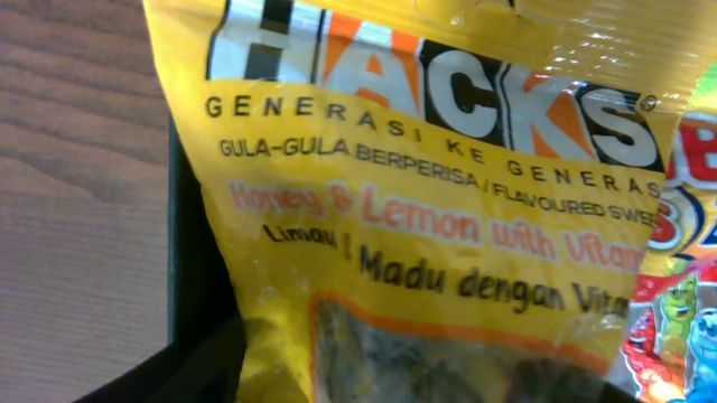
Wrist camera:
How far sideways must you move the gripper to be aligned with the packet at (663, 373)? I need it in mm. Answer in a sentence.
The left-right offset of the packet at (663, 373) with respect to the end effector is 98 millimetres to the right.
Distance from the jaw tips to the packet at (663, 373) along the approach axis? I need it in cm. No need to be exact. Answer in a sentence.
Projected onto the approach axis, the distance from the fingertips to the packet at (663, 373) comes to 1 centimetre.
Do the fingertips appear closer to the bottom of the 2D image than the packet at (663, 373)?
No.
